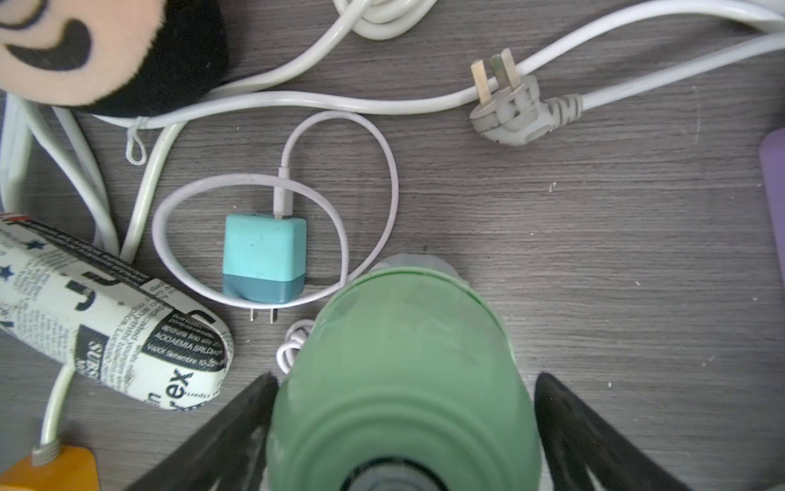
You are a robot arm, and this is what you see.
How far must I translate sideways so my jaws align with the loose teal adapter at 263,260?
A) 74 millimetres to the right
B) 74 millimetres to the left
B

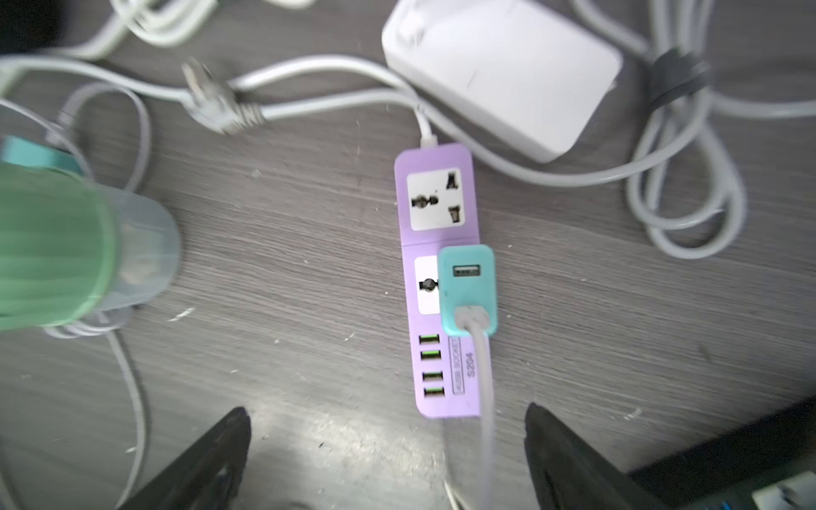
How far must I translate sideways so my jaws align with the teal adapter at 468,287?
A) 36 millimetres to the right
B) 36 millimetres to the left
A

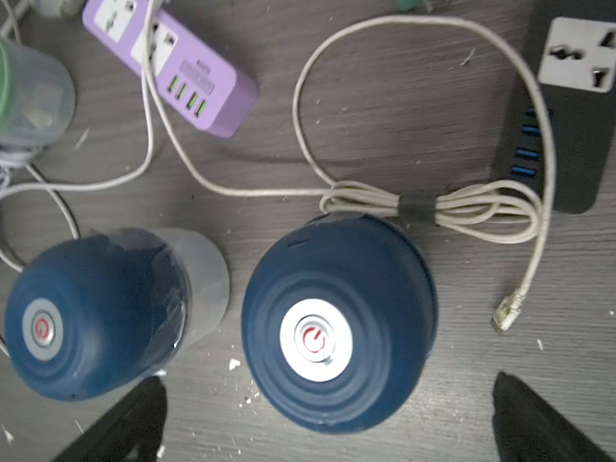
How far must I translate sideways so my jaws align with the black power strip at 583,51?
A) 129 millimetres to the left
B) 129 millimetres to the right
B

